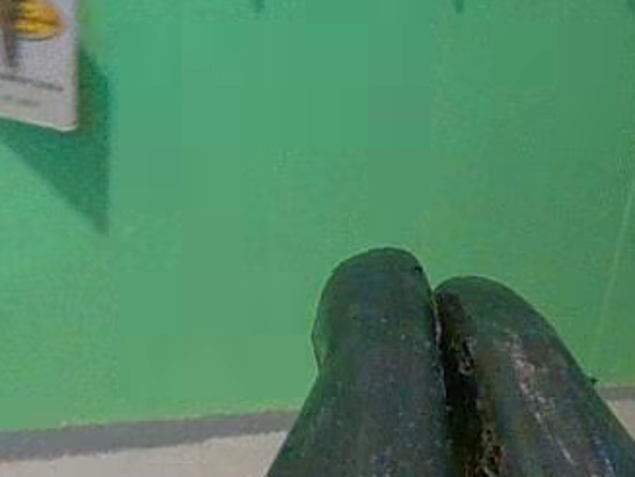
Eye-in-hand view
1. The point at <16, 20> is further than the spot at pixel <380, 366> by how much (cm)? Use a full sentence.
The extra depth of the point at <16, 20> over the spot at pixel <380, 366> is 25.6 cm.
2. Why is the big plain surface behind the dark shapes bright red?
It isn't red; the big plain surface is green.
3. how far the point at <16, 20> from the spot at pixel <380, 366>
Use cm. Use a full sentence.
The straight-line distance between the point at <16, 20> and the spot at pixel <380, 366> is 30.3 cm.
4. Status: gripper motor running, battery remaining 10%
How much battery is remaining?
10%
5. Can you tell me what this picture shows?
Two dark, rounded, scuffed shapes, probably the gripper's fingers, reach up in front of a plain green surface, with part of a printed panel at the upper left.
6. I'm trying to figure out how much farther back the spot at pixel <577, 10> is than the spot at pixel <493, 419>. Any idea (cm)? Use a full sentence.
With the spot at pixel <493, 419> set to zero depth, the spot at pixel <577, 10> sits at 27.8 cm.
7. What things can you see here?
Two dark rounded shapes, a green surface, a printed panel, a grey strip and a pale surface
